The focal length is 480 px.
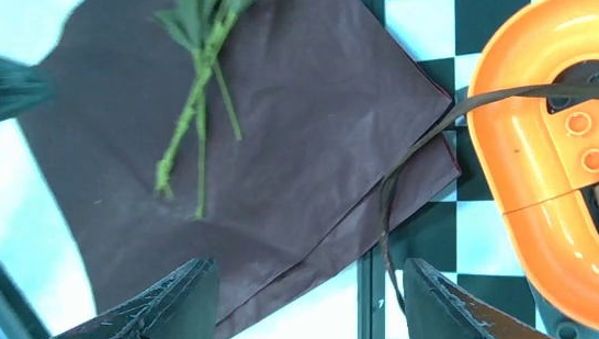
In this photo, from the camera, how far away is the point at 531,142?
192 mm

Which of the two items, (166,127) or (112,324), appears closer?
(112,324)

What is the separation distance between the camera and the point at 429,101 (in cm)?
22.0

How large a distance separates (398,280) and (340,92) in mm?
104

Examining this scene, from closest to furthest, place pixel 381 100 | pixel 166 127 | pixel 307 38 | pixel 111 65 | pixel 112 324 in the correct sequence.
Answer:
pixel 112 324 < pixel 381 100 < pixel 307 38 < pixel 166 127 < pixel 111 65

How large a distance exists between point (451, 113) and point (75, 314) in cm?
31.8

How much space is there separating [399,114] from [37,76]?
0.158 meters

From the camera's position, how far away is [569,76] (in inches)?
7.48

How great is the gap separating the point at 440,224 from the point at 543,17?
0.338ft

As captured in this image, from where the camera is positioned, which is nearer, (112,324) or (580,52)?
(112,324)

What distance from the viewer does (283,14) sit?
0.974 feet

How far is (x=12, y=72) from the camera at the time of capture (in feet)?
0.635

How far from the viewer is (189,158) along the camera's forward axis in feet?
1.060

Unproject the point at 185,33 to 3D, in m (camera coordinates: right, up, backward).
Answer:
(-0.074, 0.089, -0.323)

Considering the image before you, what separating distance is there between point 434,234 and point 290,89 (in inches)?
4.73

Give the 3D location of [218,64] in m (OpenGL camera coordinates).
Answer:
(-0.052, 0.068, -0.318)

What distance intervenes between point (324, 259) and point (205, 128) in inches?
4.85

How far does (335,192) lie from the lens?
25.3 cm

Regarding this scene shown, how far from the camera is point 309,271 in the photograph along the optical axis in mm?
263

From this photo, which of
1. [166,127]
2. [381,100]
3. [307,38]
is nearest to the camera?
[381,100]

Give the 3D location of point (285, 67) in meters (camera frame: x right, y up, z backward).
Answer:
(-0.008, 0.061, -0.292)

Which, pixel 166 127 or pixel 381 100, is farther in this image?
pixel 166 127

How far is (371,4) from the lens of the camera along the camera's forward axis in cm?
26.2
